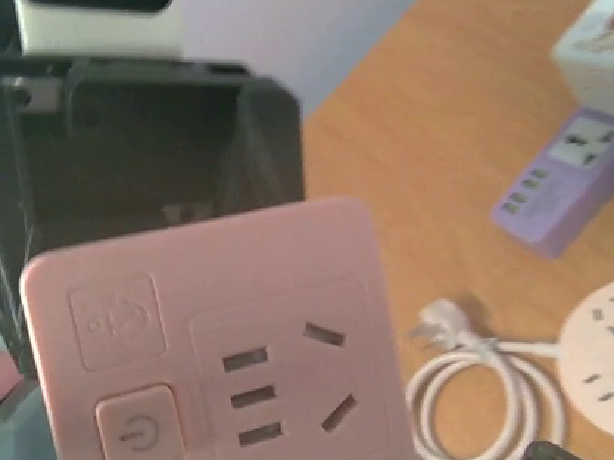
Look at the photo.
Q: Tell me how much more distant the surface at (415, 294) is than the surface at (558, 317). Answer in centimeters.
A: 8.2 cm
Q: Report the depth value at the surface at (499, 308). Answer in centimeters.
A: 44.0 cm
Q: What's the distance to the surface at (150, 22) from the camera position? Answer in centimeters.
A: 17.7 cm
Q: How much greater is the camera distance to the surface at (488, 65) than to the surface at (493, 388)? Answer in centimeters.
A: 15.4 cm
